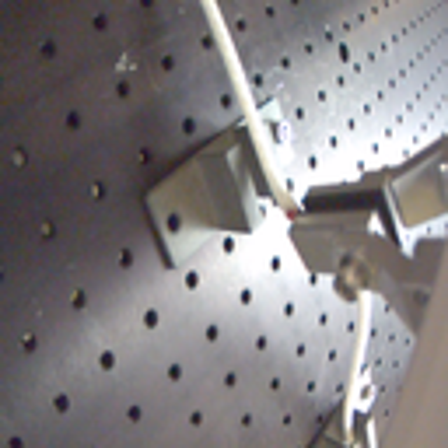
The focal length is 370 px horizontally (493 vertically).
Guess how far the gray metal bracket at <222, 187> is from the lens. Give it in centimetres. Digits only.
16.1
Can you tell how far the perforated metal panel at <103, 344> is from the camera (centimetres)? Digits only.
14.9
